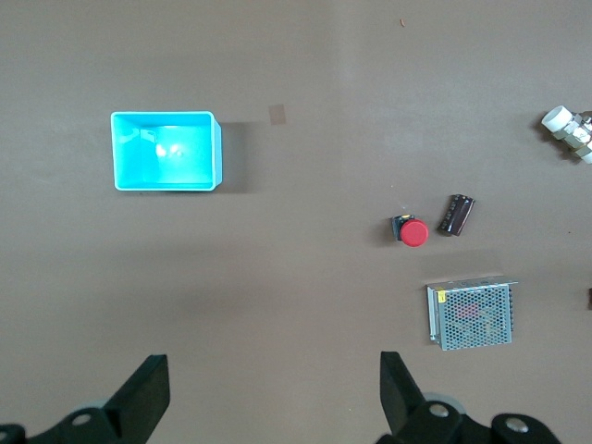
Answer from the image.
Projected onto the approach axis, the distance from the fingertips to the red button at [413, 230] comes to 0.338 metres.
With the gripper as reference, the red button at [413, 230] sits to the right.
